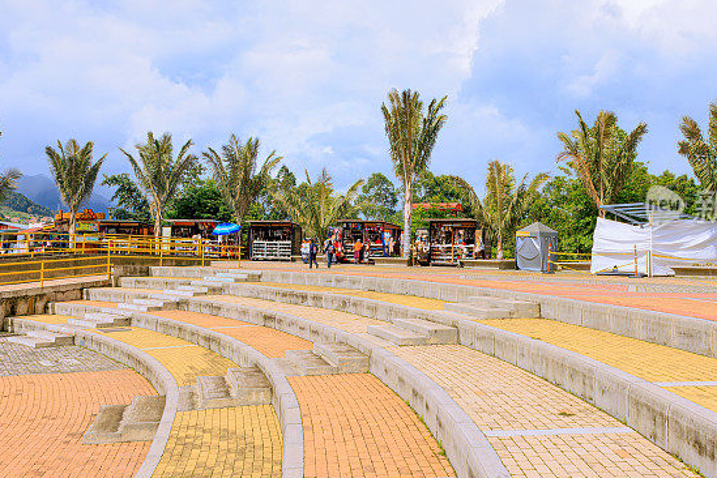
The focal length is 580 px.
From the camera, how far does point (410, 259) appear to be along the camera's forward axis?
30.9 metres

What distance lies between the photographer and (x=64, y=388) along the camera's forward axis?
10821 millimetres

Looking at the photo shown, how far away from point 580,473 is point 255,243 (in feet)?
108

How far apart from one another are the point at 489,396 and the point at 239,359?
18.6 ft

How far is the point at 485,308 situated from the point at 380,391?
413 centimetres

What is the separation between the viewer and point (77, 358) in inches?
535

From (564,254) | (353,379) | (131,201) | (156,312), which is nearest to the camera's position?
(353,379)

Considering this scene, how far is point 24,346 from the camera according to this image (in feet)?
49.9

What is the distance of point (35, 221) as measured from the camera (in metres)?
58.7

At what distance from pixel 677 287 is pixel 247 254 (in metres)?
26.3

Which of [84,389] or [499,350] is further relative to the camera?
[84,389]

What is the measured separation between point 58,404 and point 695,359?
9315 mm

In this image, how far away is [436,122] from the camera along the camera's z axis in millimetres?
32637

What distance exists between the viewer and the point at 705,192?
26.3 metres

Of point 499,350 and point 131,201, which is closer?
point 499,350

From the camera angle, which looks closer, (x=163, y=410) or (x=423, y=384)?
(x=423, y=384)

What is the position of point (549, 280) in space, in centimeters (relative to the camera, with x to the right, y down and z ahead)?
(646, 139, 1921)

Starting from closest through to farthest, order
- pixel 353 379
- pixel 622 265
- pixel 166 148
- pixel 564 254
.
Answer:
pixel 353 379 → pixel 622 265 → pixel 564 254 → pixel 166 148

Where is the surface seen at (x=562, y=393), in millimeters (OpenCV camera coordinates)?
(2272, 1719, 6380)

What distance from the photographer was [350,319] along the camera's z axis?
42.0 feet

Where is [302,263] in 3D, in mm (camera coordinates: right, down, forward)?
(-3129, 1347, 33833)

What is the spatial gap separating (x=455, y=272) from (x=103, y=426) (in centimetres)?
1842

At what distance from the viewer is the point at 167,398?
337 inches
